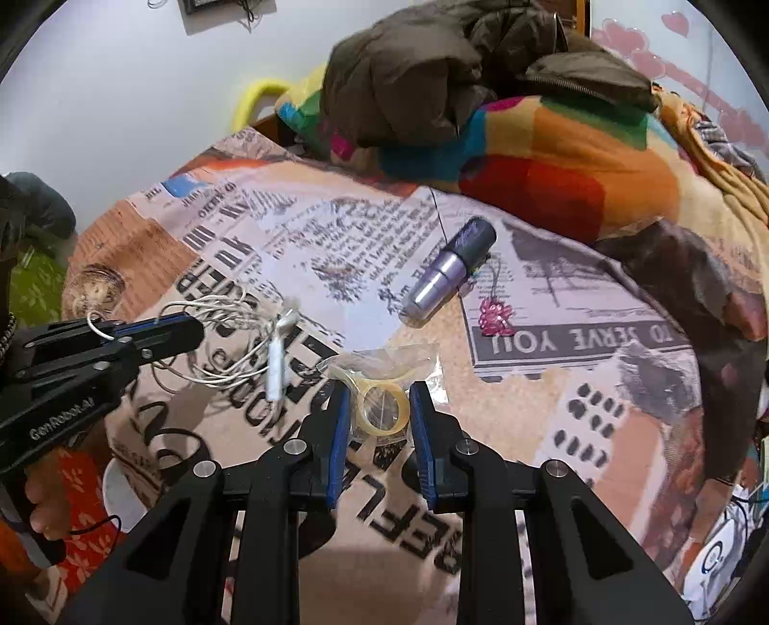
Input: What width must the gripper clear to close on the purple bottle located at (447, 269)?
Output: 2.5 cm
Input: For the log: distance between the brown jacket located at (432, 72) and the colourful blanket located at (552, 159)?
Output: 15.7 cm
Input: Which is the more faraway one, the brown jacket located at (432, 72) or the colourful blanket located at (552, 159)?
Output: the colourful blanket
